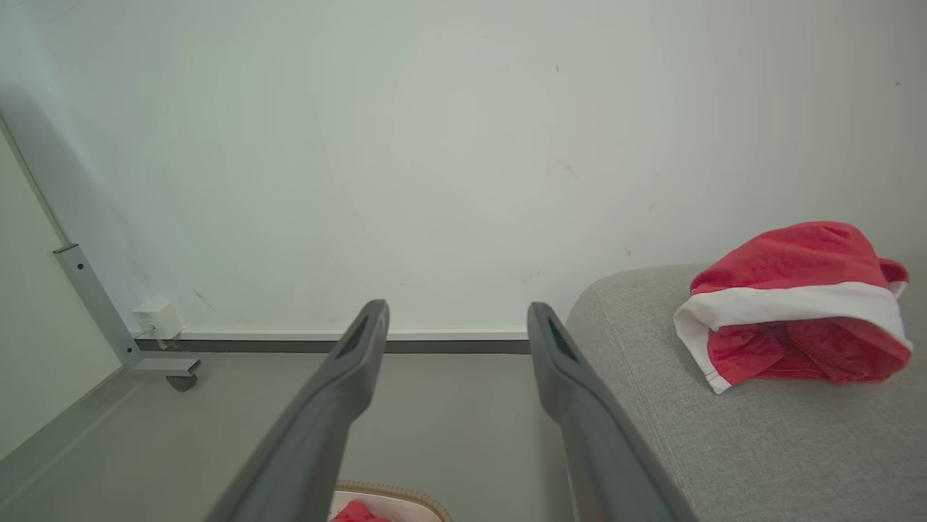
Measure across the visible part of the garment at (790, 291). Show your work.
Physical span ≈ 11.6 cm
Edges: (786, 228), (797, 378)
Span in pixels = sqrt((797 - 786)^2 + (378 - 228)^2) = 150 px
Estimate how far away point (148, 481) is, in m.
0.64
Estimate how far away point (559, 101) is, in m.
0.59
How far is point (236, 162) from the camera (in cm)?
71.4
